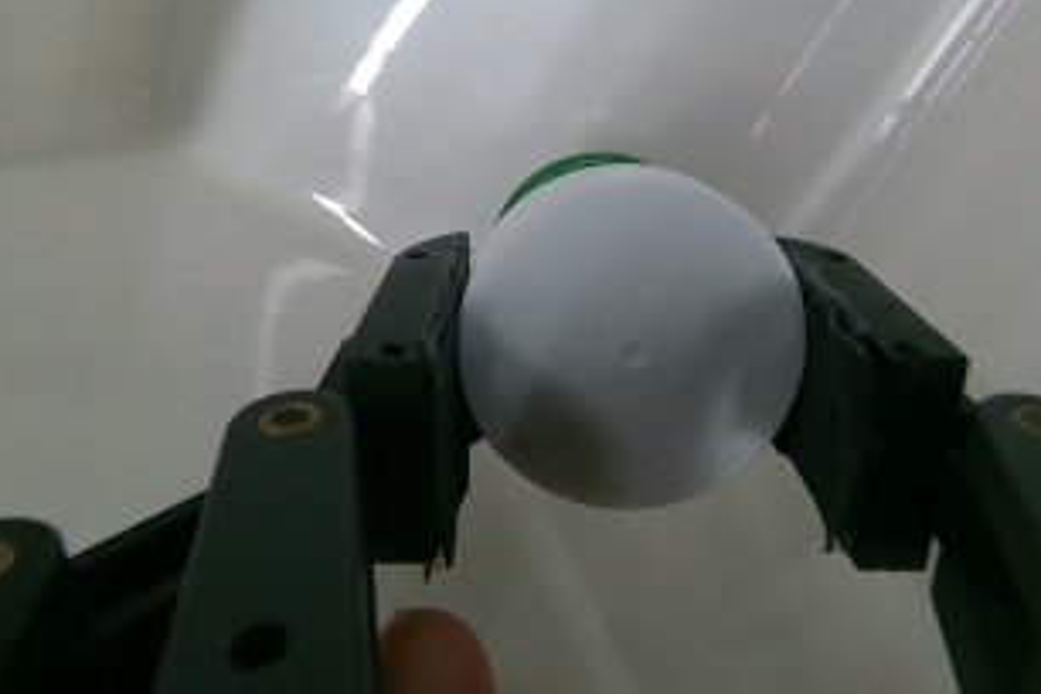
Input: I need the width of the white bottle. Reply in plain English.
Output: Side to side, the width of the white bottle is about 4.1 cm.
